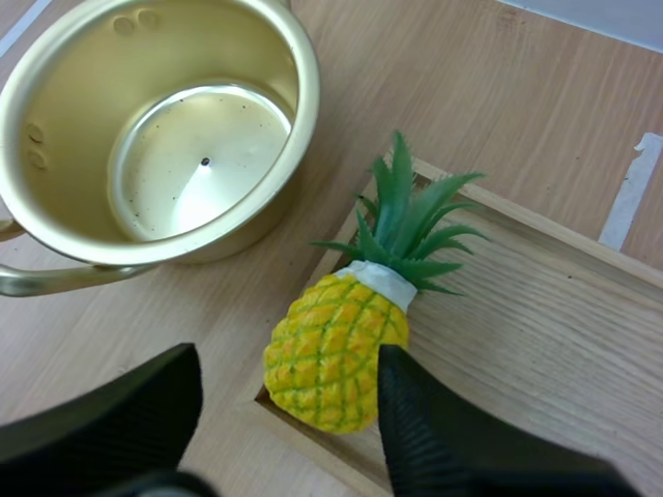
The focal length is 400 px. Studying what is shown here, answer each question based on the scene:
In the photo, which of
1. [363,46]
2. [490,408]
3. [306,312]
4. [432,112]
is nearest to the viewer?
[306,312]

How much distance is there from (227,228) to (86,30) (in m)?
0.15

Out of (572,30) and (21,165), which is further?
(572,30)

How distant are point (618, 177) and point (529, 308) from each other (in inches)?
3.95

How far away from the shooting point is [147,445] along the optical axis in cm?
8.7

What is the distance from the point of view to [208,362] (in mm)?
225

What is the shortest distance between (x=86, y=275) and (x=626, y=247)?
27.1cm

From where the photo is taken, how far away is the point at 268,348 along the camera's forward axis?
0.17 metres

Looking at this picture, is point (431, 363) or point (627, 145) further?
point (627, 145)

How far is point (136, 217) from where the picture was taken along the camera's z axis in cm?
25.1

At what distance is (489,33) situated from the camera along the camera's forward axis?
0.27 metres

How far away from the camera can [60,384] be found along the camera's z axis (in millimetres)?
230

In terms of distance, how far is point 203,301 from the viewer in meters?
0.24

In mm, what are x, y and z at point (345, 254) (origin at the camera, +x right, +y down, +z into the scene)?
(6, 1, 212)

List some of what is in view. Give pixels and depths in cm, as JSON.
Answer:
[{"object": "pineapple", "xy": [336, 353], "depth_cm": 15.4}, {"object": "pot", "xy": [300, 74], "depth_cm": 18.7}, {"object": "leaves", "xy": [409, 222], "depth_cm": 17.9}]

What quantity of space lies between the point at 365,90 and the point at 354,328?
17.8 centimetres

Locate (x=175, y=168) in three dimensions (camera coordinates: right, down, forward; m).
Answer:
(-0.103, -0.055, 0.260)

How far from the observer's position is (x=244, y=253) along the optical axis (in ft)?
0.80
